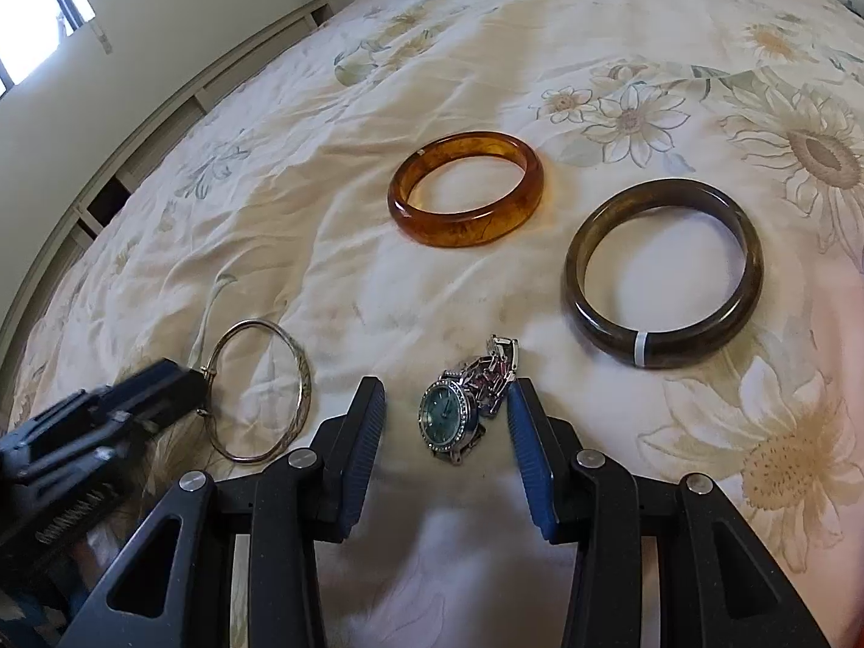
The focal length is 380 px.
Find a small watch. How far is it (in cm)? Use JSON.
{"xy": [468, 393], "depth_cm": 11.5}
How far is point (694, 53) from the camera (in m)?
0.19
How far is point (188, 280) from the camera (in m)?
0.19
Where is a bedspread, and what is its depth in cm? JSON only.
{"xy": [637, 56], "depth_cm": 19.7}
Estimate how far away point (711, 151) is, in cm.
12.5
